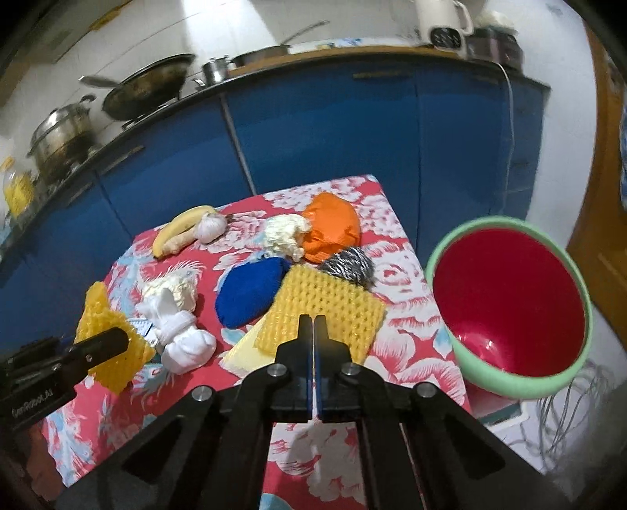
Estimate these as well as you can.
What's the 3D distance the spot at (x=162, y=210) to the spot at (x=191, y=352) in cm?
49.2 cm

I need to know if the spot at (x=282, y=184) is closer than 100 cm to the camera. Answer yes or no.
Yes

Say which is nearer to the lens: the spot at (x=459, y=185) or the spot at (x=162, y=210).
The spot at (x=162, y=210)

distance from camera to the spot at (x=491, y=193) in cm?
72.0 cm

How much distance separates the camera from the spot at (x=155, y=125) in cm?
39.8 cm

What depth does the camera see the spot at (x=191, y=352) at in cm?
17.8 cm

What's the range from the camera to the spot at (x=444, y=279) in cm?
29.6 cm

